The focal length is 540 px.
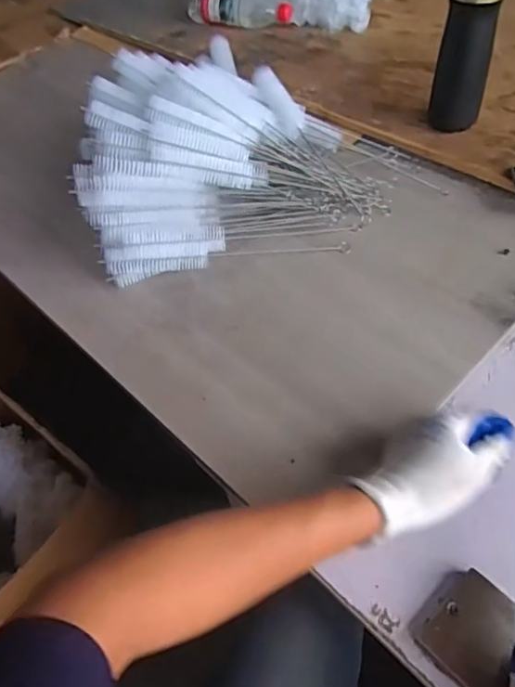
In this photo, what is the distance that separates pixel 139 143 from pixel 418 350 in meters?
0.426

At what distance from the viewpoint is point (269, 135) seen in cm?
77.4

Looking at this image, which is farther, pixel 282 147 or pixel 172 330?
pixel 282 147

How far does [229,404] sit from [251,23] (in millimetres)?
948

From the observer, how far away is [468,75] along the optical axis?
779 millimetres

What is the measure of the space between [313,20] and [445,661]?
1.149 m

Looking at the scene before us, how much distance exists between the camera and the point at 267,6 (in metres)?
1.150

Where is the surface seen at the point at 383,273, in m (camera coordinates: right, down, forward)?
(0.163, -0.090, 0.704)

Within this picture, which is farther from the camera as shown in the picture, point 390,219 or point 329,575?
point 390,219

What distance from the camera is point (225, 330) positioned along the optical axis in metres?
0.661

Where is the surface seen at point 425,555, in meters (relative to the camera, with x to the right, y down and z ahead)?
(0.151, 0.191, 0.482)

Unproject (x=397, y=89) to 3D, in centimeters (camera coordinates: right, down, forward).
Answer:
(23.7, -42.8, 93.1)

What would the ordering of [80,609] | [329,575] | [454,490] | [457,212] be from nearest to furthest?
[80,609] → [454,490] → [329,575] → [457,212]

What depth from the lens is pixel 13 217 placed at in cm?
81.5

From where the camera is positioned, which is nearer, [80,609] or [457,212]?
[80,609]

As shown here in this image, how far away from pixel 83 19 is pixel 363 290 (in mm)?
1067

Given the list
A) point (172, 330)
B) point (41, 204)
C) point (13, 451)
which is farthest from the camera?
point (13, 451)

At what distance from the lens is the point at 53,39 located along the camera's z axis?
49.64 inches

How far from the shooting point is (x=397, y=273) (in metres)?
0.702

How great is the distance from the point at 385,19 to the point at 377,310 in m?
0.777

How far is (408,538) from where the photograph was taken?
1.624 ft

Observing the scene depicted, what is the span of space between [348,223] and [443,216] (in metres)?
0.128

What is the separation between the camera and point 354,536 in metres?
0.405
